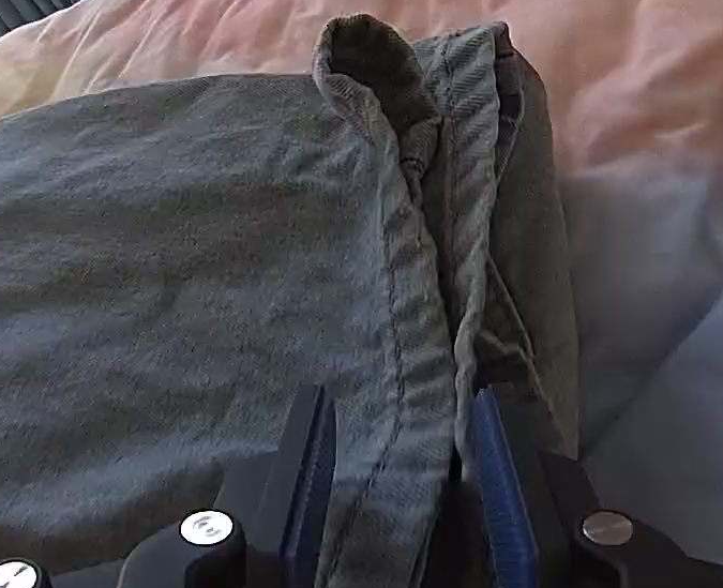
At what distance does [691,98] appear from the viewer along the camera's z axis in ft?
0.702

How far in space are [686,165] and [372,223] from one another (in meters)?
0.116

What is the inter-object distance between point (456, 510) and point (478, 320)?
0.041 meters

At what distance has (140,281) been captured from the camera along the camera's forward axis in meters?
0.187

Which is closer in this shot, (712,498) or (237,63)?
(712,498)

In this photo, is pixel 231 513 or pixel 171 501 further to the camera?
pixel 171 501

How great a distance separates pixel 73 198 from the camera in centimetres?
20.7

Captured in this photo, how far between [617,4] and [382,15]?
12.1 cm

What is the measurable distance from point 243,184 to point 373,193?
0.042 meters

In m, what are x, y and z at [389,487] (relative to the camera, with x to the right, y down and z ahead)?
(0.005, 0.039, 0.127)

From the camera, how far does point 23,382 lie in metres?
0.172

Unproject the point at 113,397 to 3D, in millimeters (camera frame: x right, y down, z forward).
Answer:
(-66, 29, 166)

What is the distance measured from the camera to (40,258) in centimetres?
19.9

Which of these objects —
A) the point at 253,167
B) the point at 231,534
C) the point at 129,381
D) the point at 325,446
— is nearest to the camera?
the point at 231,534

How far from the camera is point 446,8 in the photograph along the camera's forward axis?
0.984 ft

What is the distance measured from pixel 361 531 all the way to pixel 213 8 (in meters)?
0.359

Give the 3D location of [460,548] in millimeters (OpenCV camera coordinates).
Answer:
(19, 51, 123)

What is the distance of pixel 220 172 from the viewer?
19.8 cm

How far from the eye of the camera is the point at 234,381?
16.5cm

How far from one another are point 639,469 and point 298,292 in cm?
10.5

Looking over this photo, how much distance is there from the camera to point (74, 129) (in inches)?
9.34

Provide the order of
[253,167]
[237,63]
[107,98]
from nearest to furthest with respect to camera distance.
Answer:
[253,167] < [107,98] < [237,63]

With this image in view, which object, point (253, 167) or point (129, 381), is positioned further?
point (253, 167)
